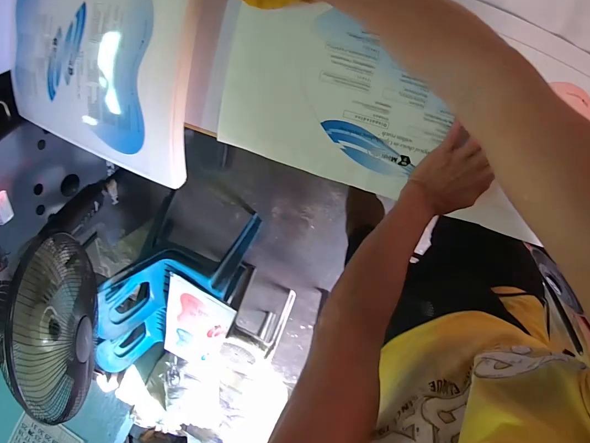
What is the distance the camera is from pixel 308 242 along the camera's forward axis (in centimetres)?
161.0

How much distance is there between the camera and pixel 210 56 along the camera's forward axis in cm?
44.3

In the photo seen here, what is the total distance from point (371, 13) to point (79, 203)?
91.3 cm

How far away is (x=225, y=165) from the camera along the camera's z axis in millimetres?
1464

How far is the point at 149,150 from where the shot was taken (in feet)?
1.734

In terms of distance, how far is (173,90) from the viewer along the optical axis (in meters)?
0.449

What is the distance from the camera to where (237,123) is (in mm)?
496

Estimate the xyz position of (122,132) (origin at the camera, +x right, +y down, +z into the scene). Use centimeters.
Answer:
(-31.1, -14.3, 53.1)

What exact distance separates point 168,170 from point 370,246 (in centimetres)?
37.0

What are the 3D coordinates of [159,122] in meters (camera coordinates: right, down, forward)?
(-0.217, -0.146, 0.486)

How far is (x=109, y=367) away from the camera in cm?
148.0

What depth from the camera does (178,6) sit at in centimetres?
37.9

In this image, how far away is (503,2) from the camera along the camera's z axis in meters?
0.295

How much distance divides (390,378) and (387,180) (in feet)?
0.920

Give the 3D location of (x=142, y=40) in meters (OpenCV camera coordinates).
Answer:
(-0.239, -0.255, 0.416)
